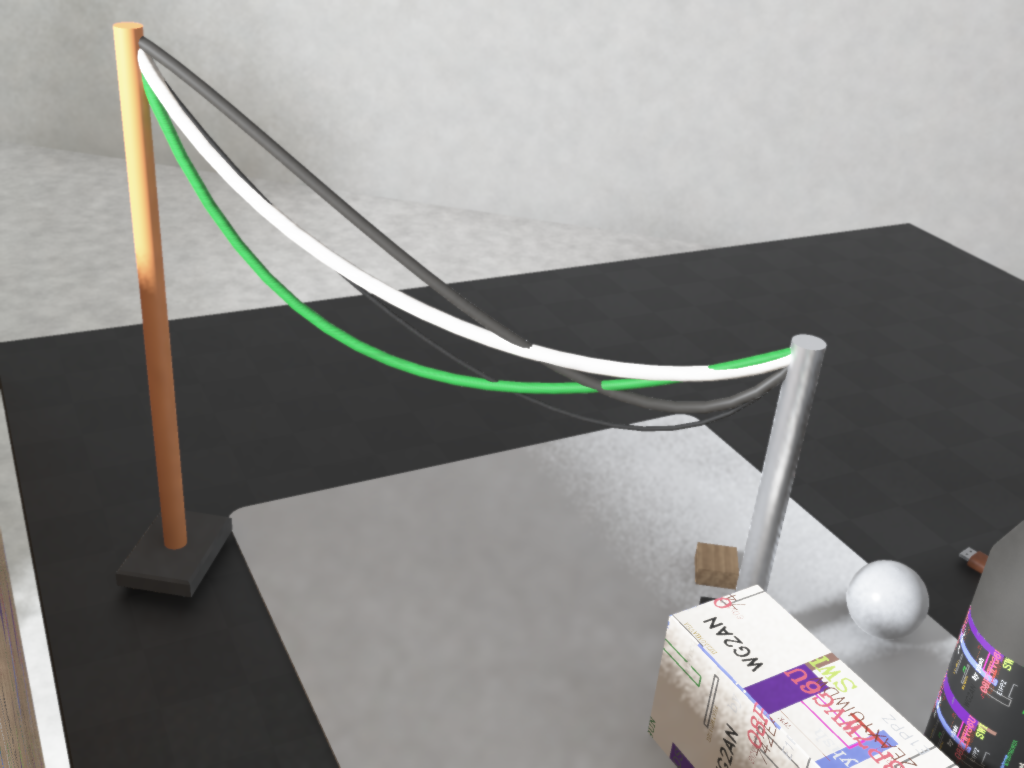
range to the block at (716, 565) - 0.845 m
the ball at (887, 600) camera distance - 0.778 m
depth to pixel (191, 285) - 3.148 m
